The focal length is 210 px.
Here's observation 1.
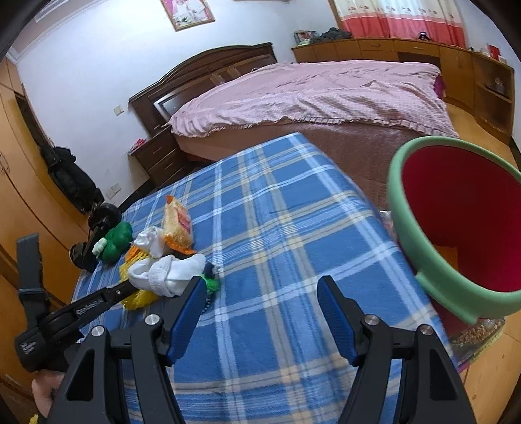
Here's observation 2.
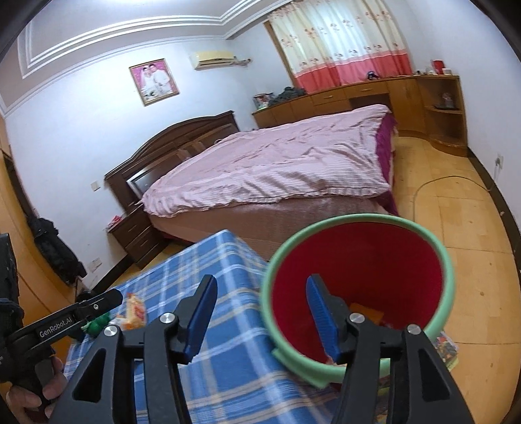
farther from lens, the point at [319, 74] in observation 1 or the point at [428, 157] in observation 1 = point at [319, 74] in observation 1
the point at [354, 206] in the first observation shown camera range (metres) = 0.201
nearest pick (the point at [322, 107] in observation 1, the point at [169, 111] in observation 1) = point at [322, 107] in observation 1
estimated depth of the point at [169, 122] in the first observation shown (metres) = 1.675
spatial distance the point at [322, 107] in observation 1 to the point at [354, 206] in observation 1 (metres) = 0.609
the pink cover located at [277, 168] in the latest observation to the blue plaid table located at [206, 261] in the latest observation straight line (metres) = 0.584
